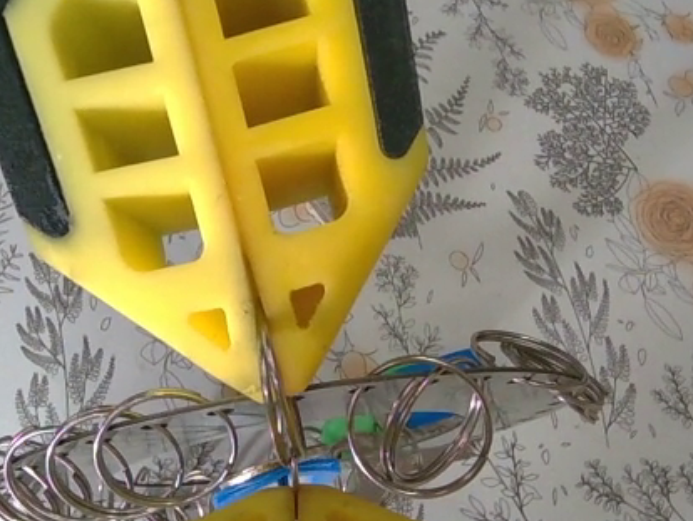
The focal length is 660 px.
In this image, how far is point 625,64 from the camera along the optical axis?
33.6 centimetres

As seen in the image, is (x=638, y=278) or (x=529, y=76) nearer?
(x=638, y=278)

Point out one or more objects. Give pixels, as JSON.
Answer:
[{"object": "keyring", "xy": [131, 448]}, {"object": "keys", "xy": [424, 409]}]

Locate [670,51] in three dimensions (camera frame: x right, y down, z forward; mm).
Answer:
(162, -105, 345)

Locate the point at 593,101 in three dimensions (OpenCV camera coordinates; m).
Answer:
(0.117, -0.076, 0.324)

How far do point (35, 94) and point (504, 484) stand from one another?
21.7 cm

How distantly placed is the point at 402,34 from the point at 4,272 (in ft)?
0.716

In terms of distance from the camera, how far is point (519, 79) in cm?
32.3

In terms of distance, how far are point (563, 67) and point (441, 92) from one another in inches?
2.58

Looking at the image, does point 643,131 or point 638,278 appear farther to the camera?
point 643,131

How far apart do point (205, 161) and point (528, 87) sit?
0.274 meters

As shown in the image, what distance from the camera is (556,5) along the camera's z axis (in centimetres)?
34.7

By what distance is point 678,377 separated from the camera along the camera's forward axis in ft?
0.887

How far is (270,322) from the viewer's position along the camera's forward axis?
85 mm

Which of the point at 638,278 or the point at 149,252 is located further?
the point at 638,278

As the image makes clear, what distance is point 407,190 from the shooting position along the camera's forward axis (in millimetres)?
85

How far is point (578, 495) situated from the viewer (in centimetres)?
24.5

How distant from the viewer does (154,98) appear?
0.075 meters
